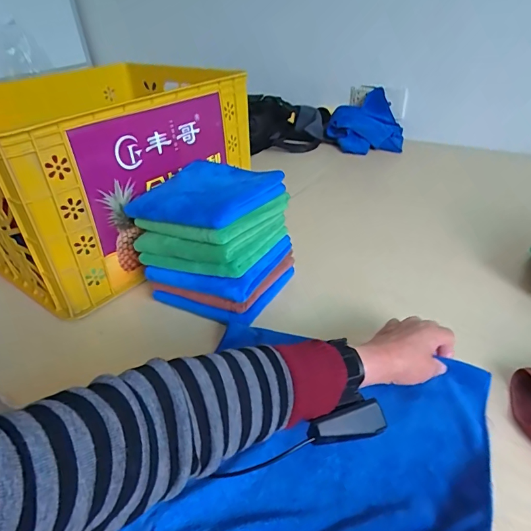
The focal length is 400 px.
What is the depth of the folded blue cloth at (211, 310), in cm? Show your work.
Opposite edges: (152, 297), (294, 273)
Physical span ≈ 23.0 cm
Span in pixels = √((294 - 152)² + (297 - 273)²) = 144 px
Distance = focal length · physical span / span in pixels = 400 · 23.0 / 144 = 63.9 cm
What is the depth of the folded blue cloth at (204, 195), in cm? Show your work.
Opposite edges: (124, 211), (284, 175)
Physical span ≈ 22.8 cm
Span in pixels = √((284 - 124)² + (211 - 175)²) = 164 px
Distance = focal length · physical span / span in pixels = 400 · 22.8 / 164 = 55.6 cm
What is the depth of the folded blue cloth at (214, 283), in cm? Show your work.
Opposite edges: (146, 279), (291, 247)
Physical span ≈ 22.7 cm
Span in pixels = √((291 - 146)² + (279 - 247)²) = 148 px
Distance = focal length · physical span / span in pixels = 400 · 22.7 / 148 = 61.4 cm
